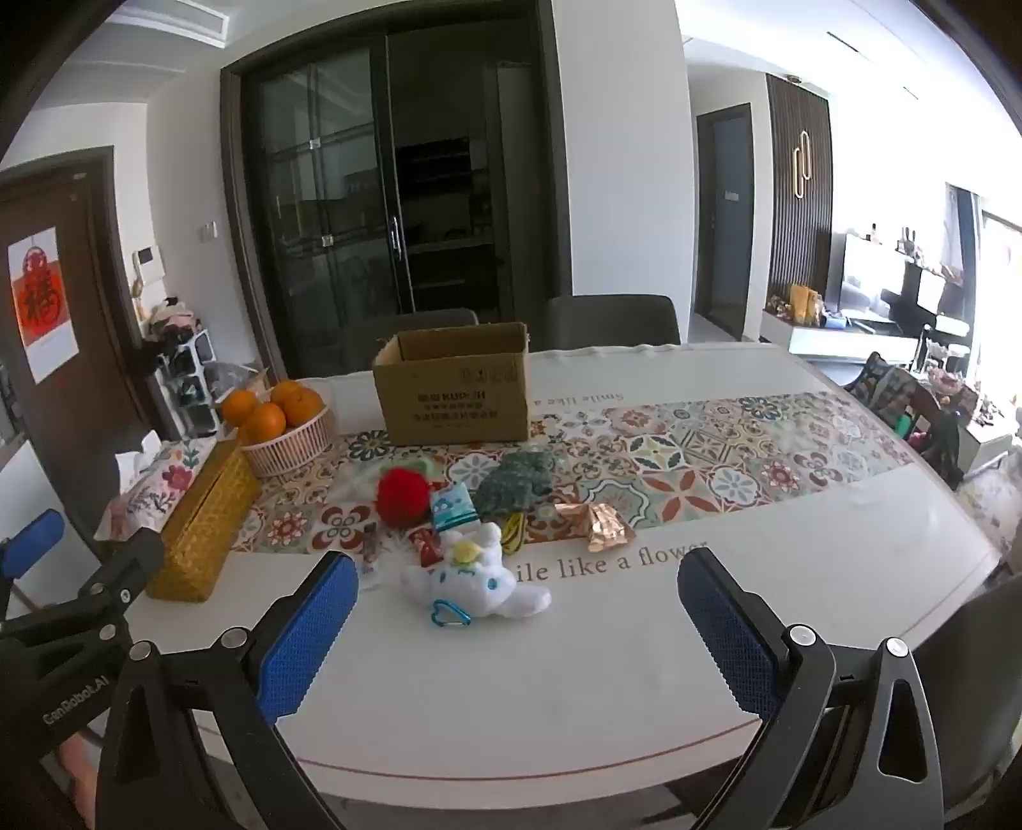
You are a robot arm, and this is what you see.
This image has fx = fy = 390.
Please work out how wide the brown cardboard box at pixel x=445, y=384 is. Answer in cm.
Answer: about 22.8 cm
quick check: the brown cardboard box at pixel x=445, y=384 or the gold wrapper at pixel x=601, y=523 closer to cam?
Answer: the gold wrapper
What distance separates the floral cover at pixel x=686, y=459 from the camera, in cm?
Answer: about 55.6 cm
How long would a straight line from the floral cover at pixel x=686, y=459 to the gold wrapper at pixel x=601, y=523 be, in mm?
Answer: about 214 mm
